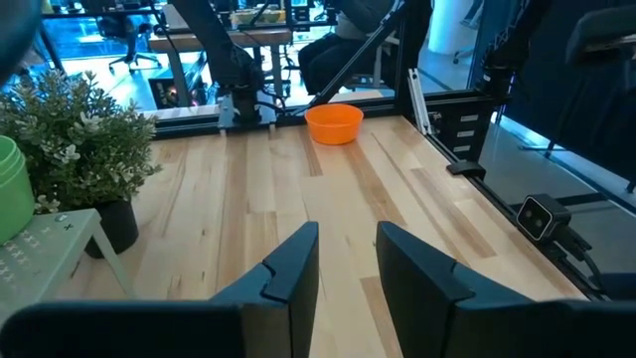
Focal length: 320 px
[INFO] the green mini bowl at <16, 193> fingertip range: 28 cm
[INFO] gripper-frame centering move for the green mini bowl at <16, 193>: left by 25 cm, then down by 4 cm
